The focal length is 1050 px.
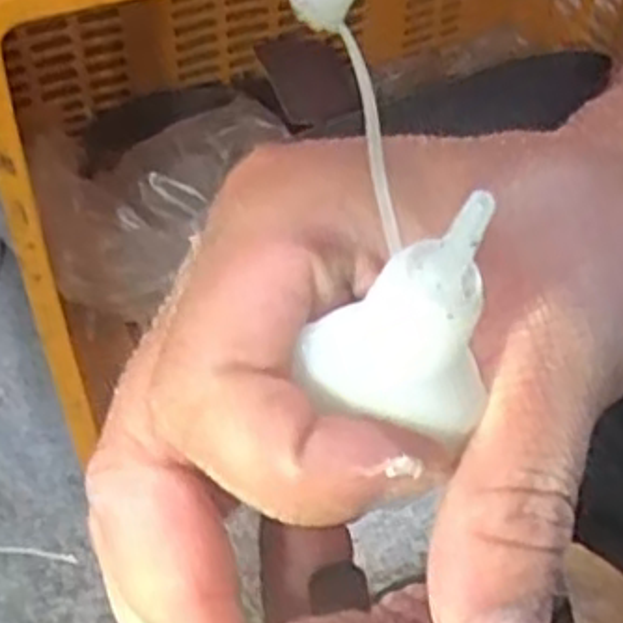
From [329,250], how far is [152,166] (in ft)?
2.697

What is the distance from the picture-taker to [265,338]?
0.162 m

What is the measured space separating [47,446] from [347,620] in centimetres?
79.7

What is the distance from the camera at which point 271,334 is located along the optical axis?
16.3cm

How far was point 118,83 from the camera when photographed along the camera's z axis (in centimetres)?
106.3

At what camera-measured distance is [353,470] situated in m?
0.159

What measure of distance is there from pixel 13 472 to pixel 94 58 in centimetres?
40.4

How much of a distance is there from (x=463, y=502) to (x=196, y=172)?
853 millimetres

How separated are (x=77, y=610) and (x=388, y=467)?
0.719 meters

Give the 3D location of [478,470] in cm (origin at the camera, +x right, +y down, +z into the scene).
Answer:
(2.6, 2.4, 16.6)

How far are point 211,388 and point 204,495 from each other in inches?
0.81

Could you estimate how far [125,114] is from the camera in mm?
1088

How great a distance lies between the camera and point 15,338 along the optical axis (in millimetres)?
998

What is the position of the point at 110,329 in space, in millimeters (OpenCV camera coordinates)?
(-190, 15, 1003)

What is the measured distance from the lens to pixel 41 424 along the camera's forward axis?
936 millimetres

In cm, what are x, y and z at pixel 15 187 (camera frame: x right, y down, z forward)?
(-17.4, -7.3, 61.5)

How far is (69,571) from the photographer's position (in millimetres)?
845

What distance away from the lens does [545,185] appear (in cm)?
18.7
